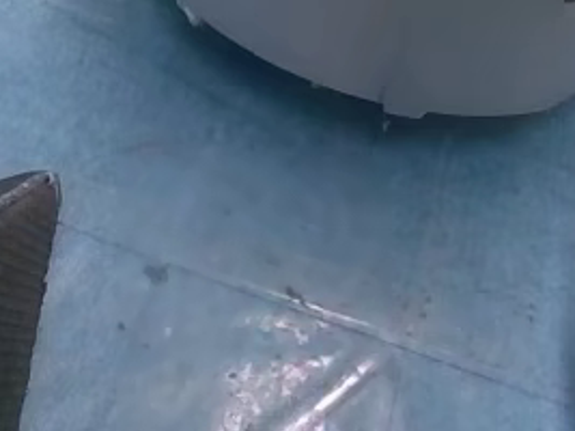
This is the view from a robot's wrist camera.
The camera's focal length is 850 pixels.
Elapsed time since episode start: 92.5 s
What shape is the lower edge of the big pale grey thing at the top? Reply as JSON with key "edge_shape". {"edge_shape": "curved"}
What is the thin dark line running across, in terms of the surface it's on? the blue surface
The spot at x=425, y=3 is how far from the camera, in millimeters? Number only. 104
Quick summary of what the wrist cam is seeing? A worn blue surface with a thin dark line and shiny glare patches, a large grey rounded object at the top and a dark ridged piece at the left edge.
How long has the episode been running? 92.5 s
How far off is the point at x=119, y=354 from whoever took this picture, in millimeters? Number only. 99
